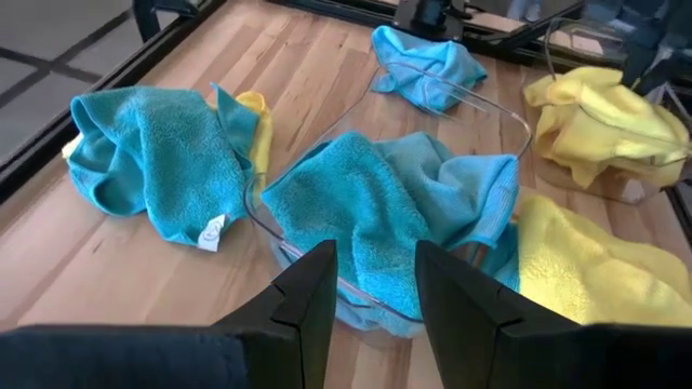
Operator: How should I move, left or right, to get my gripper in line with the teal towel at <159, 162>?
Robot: left
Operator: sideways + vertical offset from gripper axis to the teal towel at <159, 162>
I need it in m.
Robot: 0.193 metres to the left and 0.027 metres down
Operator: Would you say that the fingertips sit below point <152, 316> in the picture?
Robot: no
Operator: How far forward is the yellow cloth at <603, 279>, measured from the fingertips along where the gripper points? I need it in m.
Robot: 0.146 metres
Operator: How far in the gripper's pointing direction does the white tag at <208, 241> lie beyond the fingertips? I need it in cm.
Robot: 19.0 centimetres
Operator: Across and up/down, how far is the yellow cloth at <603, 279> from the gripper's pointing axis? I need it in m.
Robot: 0.197 metres to the right and 0.103 metres down
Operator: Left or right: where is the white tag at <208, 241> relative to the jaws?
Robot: left
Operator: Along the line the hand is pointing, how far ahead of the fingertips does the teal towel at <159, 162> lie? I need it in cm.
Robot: 22.9 centimetres
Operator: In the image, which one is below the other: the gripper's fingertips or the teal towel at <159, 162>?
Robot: the gripper's fingertips
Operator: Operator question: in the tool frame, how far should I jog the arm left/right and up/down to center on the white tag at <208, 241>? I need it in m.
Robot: 0.139 metres to the left and 0.091 metres down
